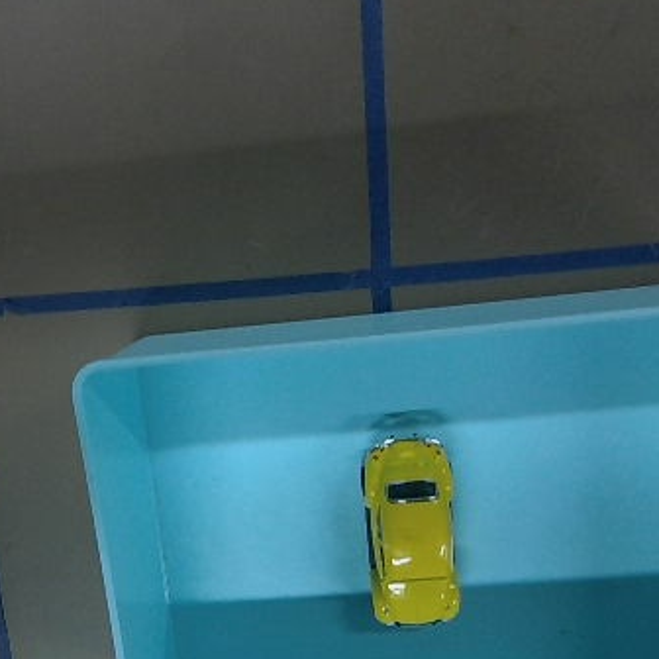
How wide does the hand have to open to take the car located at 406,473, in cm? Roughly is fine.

4 cm

